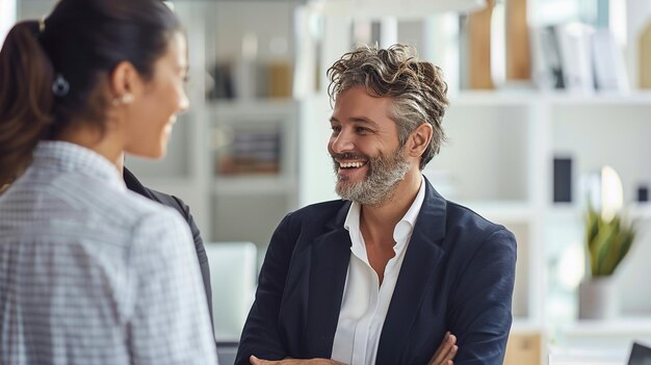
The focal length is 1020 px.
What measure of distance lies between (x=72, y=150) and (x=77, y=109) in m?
0.05

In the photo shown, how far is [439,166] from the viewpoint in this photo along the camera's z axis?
170 inches

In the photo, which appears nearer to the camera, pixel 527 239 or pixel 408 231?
pixel 408 231

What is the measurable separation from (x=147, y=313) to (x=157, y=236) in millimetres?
94

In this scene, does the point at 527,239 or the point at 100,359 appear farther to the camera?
the point at 527,239

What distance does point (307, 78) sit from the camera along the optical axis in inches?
161

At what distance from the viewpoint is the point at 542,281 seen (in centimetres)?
409

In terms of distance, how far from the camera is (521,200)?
426 cm

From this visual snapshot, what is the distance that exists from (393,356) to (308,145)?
79.8 inches

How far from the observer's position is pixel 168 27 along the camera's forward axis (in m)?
1.32

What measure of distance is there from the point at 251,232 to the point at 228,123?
2.16 ft

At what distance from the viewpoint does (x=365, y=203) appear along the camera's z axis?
218cm

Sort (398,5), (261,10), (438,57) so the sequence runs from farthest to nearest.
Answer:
(261,10), (438,57), (398,5)

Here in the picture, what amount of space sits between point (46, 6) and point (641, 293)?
352cm

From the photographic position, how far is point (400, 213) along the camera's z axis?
7.32 feet

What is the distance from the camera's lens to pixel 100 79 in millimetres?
1291

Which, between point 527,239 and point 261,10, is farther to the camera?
point 261,10

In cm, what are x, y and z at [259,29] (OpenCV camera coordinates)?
(-38, -88, 588)

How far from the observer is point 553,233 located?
176 inches

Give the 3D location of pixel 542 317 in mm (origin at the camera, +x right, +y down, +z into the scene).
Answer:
(868, 541, 4070)

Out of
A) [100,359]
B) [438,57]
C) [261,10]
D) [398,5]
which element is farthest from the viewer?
[261,10]

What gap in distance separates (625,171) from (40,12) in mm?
3312

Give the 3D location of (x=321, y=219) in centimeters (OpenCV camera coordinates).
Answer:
(-1, 8, 228)
